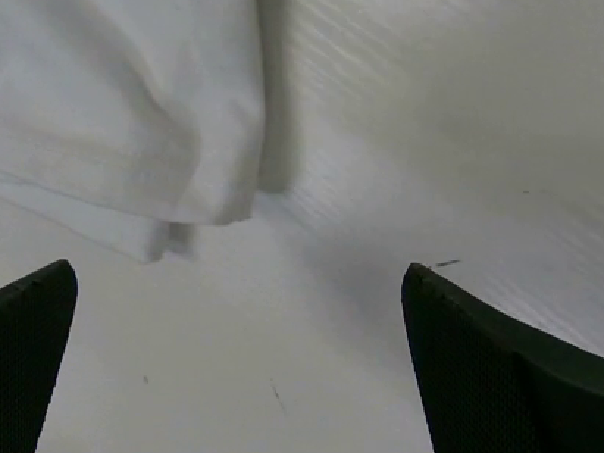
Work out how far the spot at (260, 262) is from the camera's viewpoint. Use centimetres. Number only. 22.5
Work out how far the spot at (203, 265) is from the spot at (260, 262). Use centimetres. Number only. 2.8
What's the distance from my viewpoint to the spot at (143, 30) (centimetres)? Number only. 20.5
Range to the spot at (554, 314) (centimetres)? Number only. 18.7
